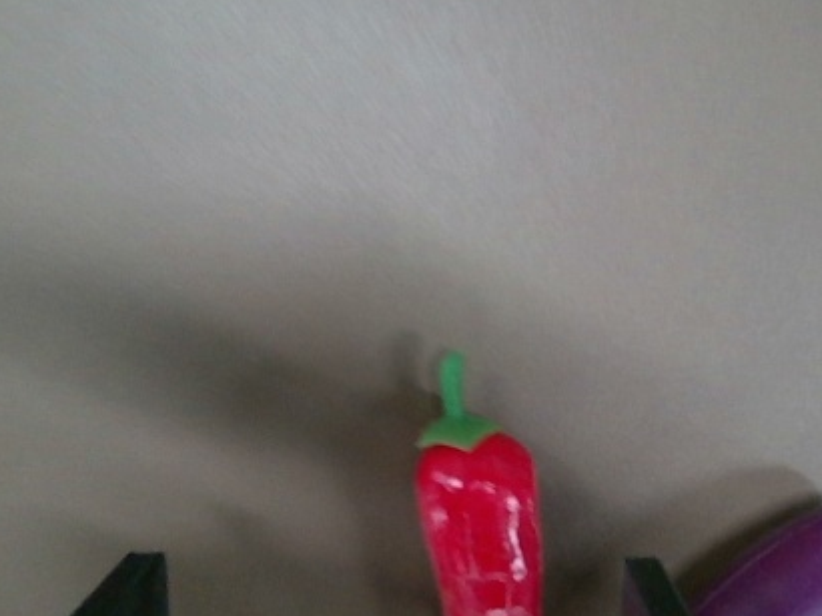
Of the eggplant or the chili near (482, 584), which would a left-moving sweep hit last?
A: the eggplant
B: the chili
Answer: B
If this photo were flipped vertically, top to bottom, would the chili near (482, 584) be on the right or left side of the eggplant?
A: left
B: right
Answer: A
